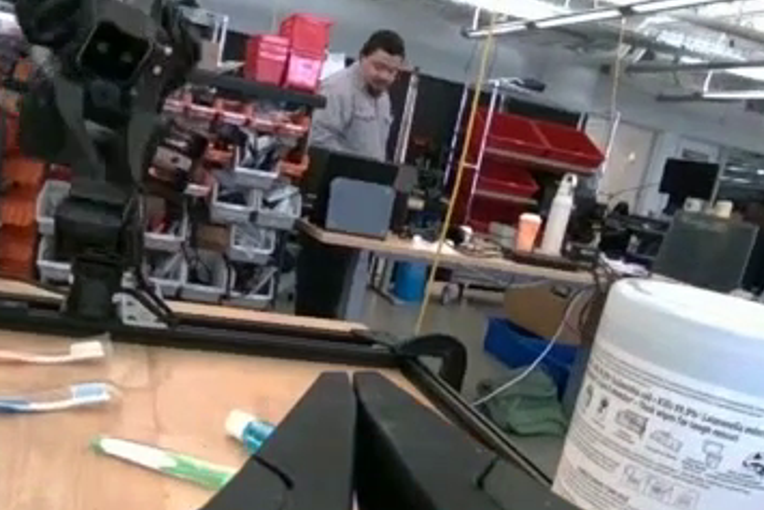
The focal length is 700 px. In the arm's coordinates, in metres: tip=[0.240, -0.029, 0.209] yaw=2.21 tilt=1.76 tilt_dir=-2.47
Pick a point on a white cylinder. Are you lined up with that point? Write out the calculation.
White cylinder: at (719, 373)
Going straight down, the gripper lands: below the image
Error right in the image ≈ 0.186 m
Error up in the image ≈ 0.183 m
Image right, in the arm's axes = (cos(yaw), sin(yaw)) = (cos(2.21), sin(2.21)) = (-0.597, 0.803)
Image up, in the arm's axes = (-sin(yaw), cos(yaw)) = (-0.803, -0.597)
Move = error right × image right + error up × image up = 0.186 × (-0.597, 0.803) + 0.183 × (-0.803, -0.597) = (-0.258, 0.040) m
New position = tip + move = (0.240, -0.029) + (-0.258, 0.040) = (-0.018, 0.011) m
Distance to move = √((-0.258)² + 0.040²) = 0.261 m
Lined up (within 0.02 m)? 0.261 ≥ 0.02, so no
